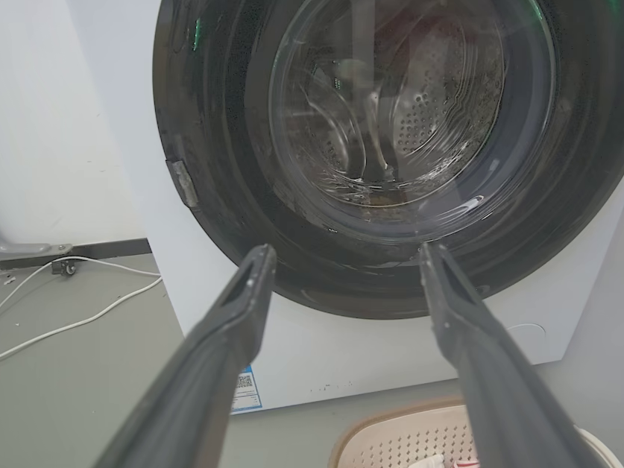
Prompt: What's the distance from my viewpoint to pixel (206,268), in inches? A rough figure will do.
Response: Approx. 18 in.

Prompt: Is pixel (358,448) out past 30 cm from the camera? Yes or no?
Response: Yes.

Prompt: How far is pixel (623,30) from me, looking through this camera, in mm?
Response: Approx. 302 mm.

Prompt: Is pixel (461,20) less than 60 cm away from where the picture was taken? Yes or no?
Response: Yes.

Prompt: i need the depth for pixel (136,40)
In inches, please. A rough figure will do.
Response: Approx. 13 in.

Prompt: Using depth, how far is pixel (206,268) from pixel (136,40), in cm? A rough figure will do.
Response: Approx. 25 cm.

